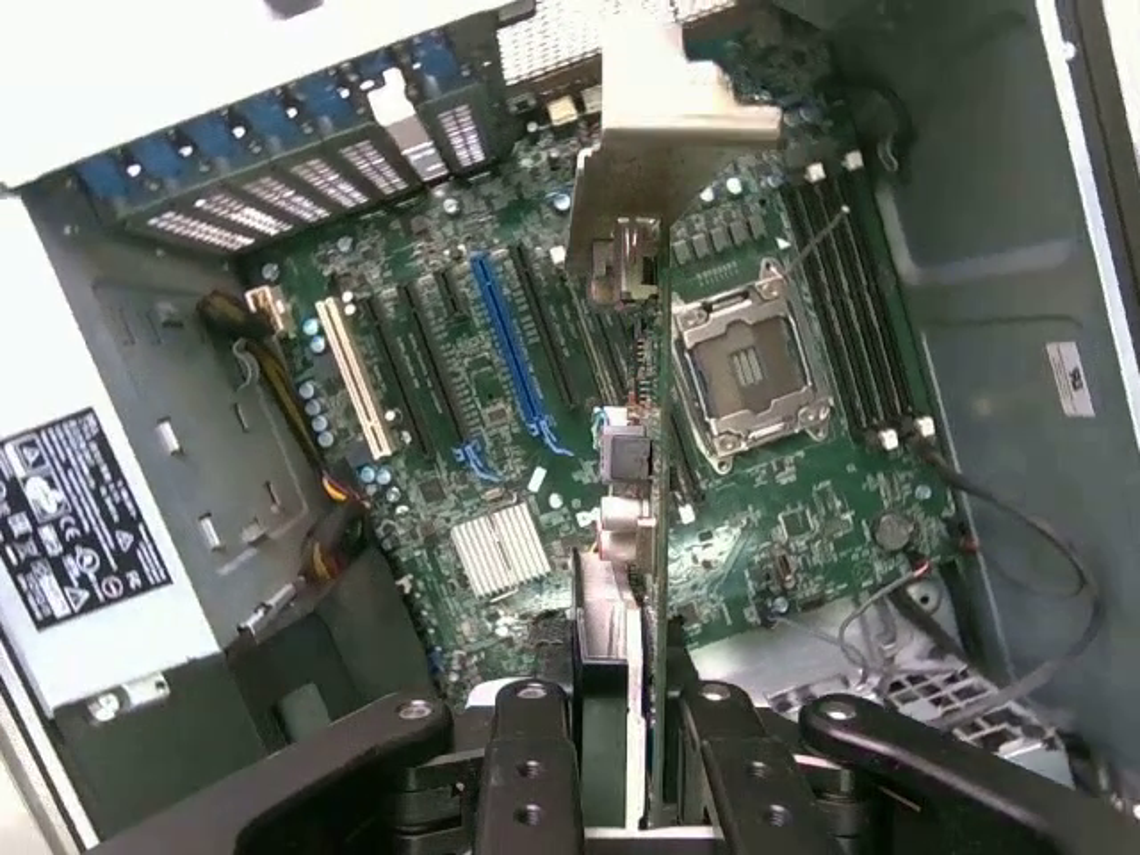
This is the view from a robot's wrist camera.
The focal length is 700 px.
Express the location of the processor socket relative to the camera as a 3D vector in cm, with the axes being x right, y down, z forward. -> (10.2, -3.7, 37.6)
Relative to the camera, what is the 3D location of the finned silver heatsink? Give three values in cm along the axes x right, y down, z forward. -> (-3.6, 5.9, 38.0)
